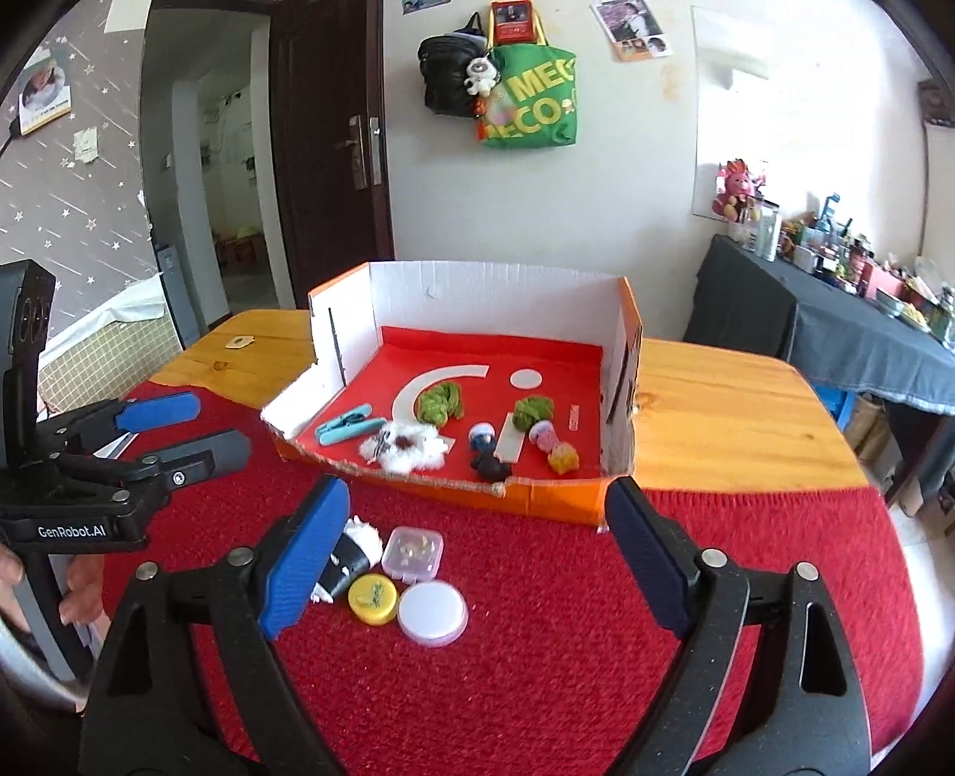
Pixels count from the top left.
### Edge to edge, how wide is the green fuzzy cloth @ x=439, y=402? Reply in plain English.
Best guess: 4.2 centimetres.

